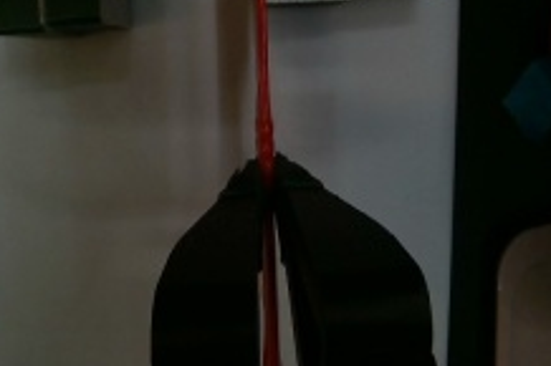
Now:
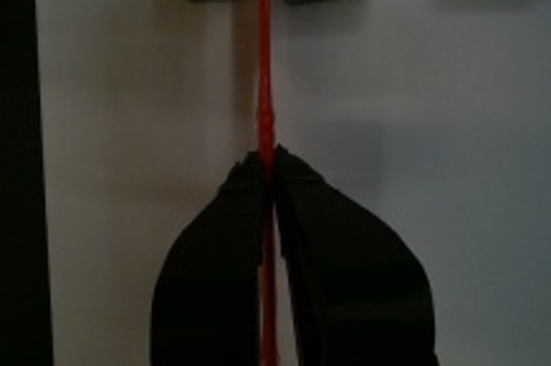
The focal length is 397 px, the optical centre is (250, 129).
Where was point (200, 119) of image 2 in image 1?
[82, 147]
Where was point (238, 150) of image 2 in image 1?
[115, 170]
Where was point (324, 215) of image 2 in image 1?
on the gripper
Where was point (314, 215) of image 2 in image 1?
on the gripper
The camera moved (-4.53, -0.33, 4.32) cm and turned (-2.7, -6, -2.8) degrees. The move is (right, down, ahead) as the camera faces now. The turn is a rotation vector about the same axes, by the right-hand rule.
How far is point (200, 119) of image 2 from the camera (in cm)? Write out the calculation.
Match in image 1: (82, 147)
Lens distortion: small
Without the rotation = (82, 147) rotated by (2.7, 6, 2.8) degrees = (129, 121)
Disparity in x = 129 - 200 = -71 px
Pixels from centre = 129 - 250 = -121 px
Depth = (focal length * move right - pixels from centre * move ahead) / disparity = (397 * (-4.53) - (-121) * 4.32) / (-71) = (-1798.41 - (-522.72)) / (-71) = -1275.69 / (-71) = 18.0 cm
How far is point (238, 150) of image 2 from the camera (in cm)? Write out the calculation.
Match in image 1: (115, 170)
Lens distortion: small, but non-square pixels can throw off triangulation
Estimated depth ~ 17.4 cm
